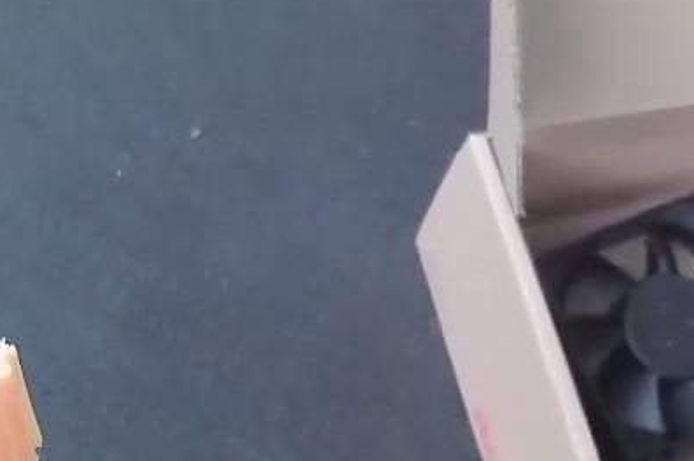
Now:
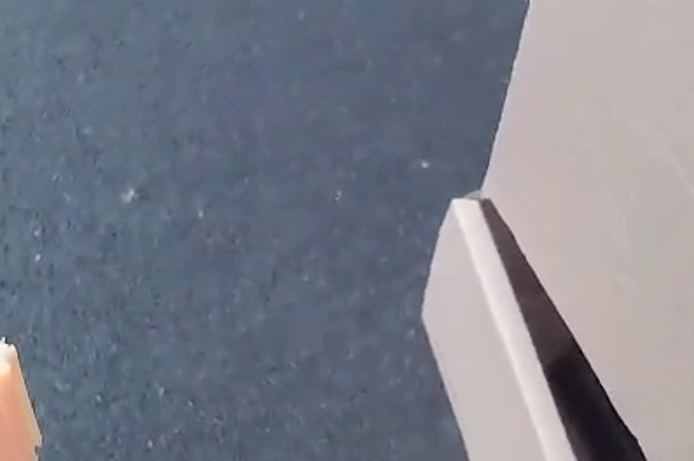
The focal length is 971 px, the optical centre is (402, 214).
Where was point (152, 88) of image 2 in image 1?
[202, 48]
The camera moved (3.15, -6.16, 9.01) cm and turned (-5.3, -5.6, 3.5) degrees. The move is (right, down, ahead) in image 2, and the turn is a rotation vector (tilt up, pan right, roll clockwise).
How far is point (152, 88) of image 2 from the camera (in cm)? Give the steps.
Match in image 1: (202, 48)
Lens distortion: too large to triangulate
Estimated depth ≈ 31.0 cm
